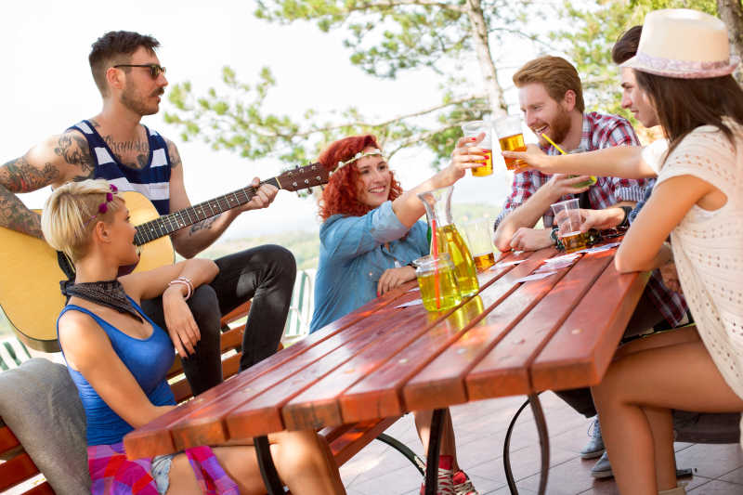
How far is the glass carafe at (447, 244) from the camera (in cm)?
211.3
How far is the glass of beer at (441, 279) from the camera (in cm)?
198.3
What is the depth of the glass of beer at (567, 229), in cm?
267.0
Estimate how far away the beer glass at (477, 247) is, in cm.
272.5
